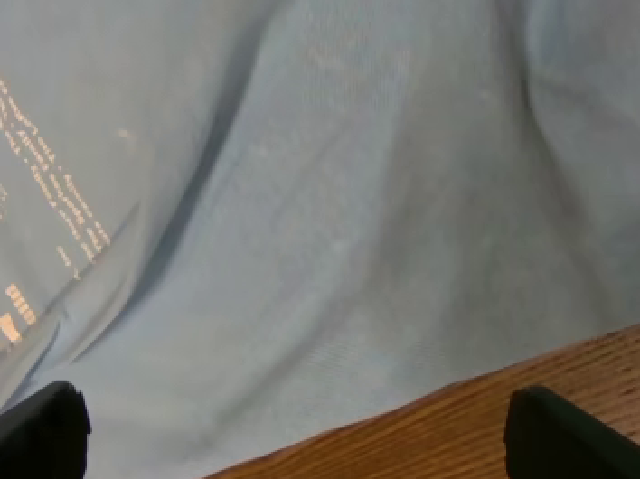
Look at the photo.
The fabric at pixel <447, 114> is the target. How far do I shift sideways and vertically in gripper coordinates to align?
0.041 m right, 0.026 m up.
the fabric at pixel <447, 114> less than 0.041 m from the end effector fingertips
No.
